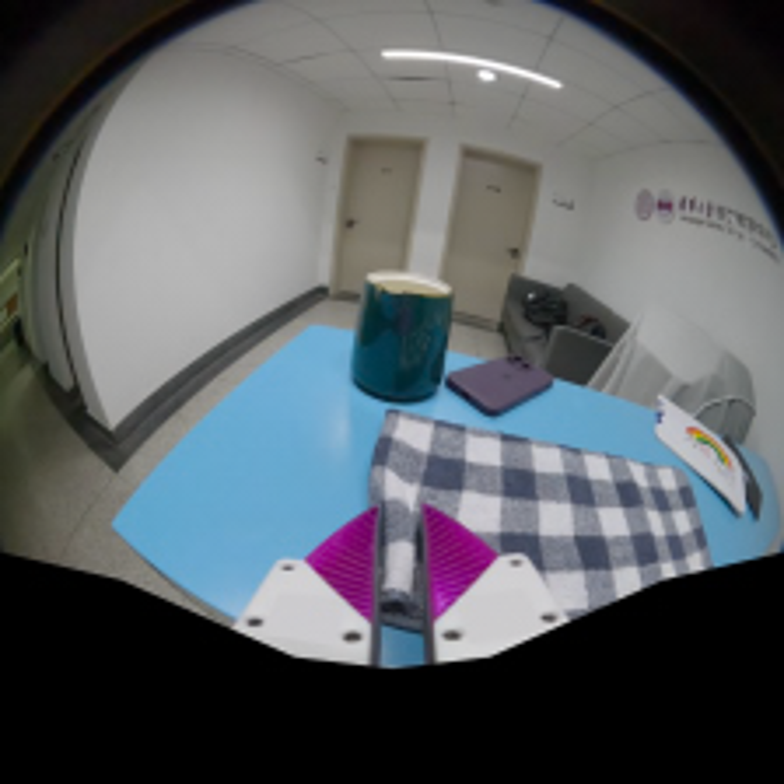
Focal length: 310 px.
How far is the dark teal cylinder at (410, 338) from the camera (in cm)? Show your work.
Actual span ~ 8.6 cm
Edges: (359, 331), (446, 343)
Apparent span = sqrt((446 - 359)**2 + (343 - 331)**2) = 88 px
Depth = focal length * actual span / apparent span = 310 * 8.6 / 88 = 30.3 cm
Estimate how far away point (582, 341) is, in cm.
146.7
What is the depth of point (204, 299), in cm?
178.8
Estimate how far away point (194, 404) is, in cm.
167.9
